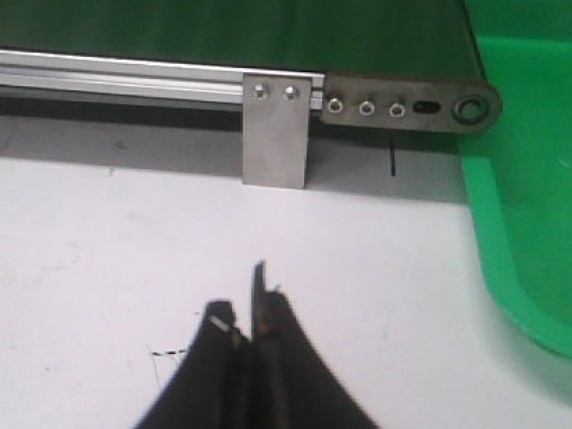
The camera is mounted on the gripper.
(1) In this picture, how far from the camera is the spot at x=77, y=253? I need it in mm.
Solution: about 322 millimeters
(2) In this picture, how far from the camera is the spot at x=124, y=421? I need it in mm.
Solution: about 259 millimeters
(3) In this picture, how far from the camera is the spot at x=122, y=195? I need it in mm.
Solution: about 355 millimeters
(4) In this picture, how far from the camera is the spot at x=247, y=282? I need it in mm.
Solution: about 315 millimeters
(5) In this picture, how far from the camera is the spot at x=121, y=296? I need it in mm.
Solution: about 304 millimeters
